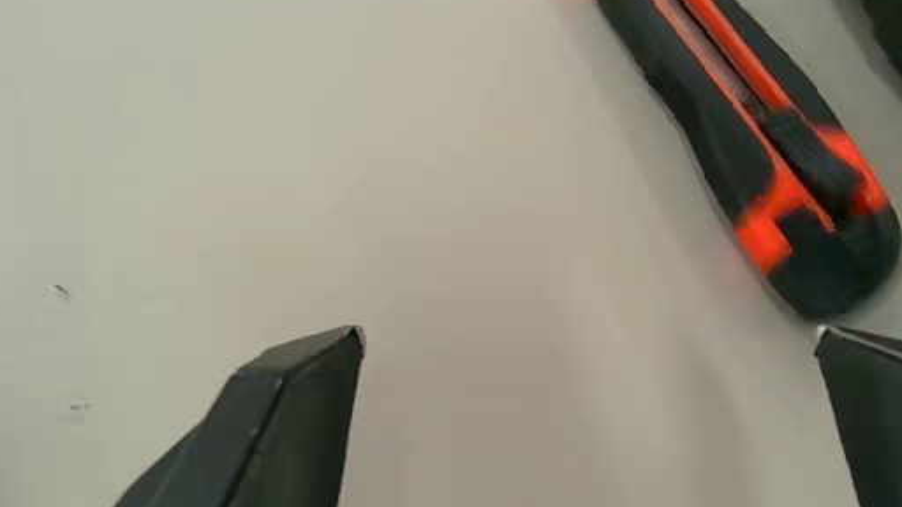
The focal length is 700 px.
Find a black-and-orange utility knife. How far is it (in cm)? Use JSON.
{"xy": [804, 199], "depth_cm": 16.7}
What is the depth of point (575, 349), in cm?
16.4
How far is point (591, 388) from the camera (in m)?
0.161
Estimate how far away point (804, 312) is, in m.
0.167
